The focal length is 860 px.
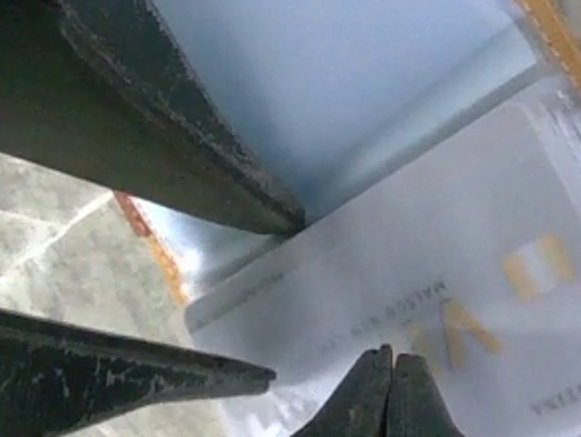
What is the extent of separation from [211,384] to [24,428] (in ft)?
0.140

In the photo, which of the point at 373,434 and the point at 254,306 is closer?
the point at 373,434

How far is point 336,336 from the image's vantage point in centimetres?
16.1

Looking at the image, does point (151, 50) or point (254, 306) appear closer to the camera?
point (151, 50)

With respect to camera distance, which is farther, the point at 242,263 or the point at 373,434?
the point at 242,263

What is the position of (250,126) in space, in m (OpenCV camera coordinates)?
(-0.007, -0.017, 0.165)

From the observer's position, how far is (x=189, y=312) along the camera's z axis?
0.590 ft

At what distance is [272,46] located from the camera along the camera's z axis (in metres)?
0.159

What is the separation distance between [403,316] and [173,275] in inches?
2.40

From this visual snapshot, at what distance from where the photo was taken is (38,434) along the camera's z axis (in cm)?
10.9

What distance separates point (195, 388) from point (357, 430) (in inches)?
1.82

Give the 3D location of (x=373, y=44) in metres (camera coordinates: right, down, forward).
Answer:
(0.015, -0.030, 0.153)

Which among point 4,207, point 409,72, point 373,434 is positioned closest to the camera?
point 373,434

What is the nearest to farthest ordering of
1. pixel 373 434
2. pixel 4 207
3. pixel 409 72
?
pixel 373 434 < pixel 409 72 < pixel 4 207

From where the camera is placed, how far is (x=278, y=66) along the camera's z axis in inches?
6.30

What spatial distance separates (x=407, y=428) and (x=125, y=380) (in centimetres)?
4.2

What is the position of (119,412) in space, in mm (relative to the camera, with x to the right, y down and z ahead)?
(-23, 27, 123)

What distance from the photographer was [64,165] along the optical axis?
147 mm

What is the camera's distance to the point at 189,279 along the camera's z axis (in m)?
0.182

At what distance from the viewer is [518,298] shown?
5.58 inches

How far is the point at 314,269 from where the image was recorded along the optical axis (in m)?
0.162

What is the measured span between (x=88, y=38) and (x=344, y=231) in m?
0.068

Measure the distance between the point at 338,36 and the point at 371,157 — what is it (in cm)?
2.2
